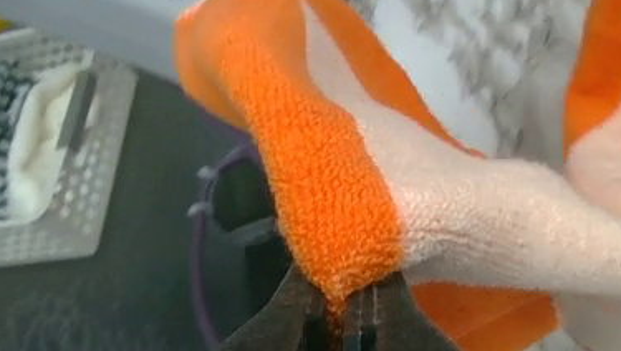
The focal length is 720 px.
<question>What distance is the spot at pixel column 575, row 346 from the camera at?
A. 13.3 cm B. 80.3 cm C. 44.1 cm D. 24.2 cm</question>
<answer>C.</answer>
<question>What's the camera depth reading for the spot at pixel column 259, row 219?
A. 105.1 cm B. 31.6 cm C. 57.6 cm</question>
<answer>C.</answer>
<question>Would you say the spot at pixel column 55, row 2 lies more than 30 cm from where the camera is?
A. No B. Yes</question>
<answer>B.</answer>
